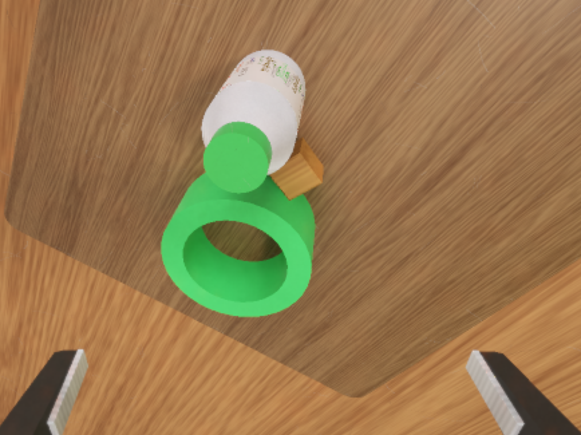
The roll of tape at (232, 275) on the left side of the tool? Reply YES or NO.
YES

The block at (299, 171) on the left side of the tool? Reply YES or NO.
NO

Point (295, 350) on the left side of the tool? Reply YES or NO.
NO

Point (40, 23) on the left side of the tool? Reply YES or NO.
YES

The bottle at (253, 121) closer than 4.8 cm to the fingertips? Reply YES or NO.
NO

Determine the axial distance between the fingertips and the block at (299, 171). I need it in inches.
7.0 in

